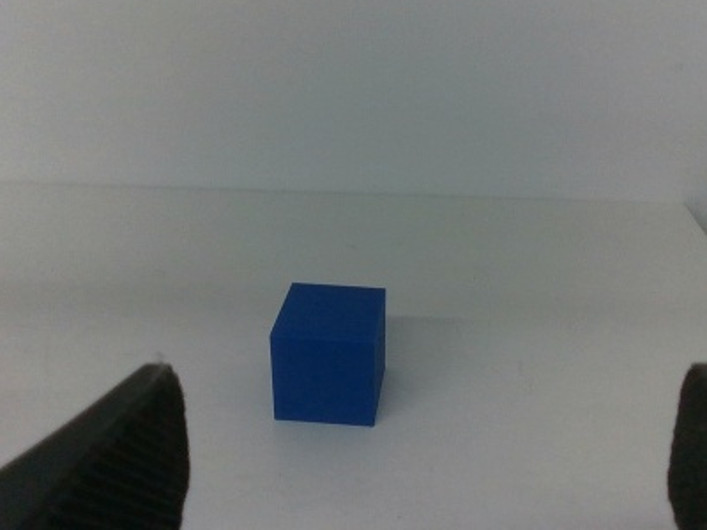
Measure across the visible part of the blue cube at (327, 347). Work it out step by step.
Actual span ≈ 6.9 cm
Endpoints: (323, 422), (331, 284)
Span in the image = √((331 − 323)² + (422 − 284)²) = 138 px
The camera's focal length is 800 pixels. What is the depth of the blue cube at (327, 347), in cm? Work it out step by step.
Distance = focal length × actual span / span in the image = 800 × 6.9 / 138 = 40.0 cm
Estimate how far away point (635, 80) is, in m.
0.617
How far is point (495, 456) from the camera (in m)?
0.379
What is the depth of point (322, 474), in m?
0.366
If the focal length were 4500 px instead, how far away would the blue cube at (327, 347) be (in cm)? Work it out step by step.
Distance = focal length × actual span / span in the image = 4500 × 6.9 / 138 = 225.0 cm
